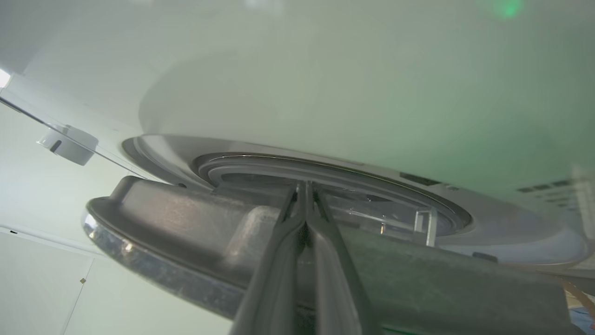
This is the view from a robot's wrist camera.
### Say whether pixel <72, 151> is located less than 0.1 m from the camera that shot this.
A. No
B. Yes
A

